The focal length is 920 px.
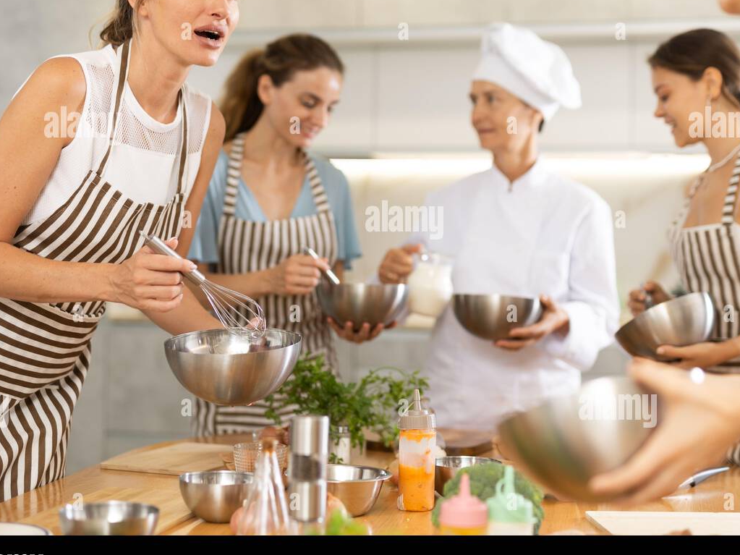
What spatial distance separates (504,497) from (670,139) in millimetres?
2535

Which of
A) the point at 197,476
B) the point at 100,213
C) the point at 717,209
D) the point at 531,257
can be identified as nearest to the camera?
the point at 197,476

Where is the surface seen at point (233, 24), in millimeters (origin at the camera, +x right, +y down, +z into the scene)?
(-260, -480, 1744)

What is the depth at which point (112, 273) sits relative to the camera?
1.47 metres

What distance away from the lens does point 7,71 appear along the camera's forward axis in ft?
11.9

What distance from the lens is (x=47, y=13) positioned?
375 centimetres

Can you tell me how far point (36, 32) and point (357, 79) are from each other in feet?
4.33

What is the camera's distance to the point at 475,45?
3464 millimetres

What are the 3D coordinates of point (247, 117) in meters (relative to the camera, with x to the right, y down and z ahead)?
(-0.35, -0.46, 2.63)

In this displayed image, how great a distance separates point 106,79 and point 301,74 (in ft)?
2.94

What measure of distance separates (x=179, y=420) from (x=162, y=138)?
2.03m

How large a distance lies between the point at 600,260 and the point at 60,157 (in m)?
1.38

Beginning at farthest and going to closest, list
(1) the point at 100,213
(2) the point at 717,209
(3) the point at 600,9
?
(3) the point at 600,9, (2) the point at 717,209, (1) the point at 100,213

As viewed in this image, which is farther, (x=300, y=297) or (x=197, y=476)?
(x=300, y=297)

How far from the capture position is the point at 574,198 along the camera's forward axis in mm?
2455

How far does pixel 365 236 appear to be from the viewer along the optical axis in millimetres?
3776

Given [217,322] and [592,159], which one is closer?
[217,322]

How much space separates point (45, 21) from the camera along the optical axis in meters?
3.75

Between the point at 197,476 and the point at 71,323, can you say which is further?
the point at 71,323

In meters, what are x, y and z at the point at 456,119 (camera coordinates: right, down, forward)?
(0.33, -0.61, 3.54)

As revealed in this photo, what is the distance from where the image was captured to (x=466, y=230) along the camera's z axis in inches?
101

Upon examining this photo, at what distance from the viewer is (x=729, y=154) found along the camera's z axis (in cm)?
206

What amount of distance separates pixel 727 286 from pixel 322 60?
122 centimetres
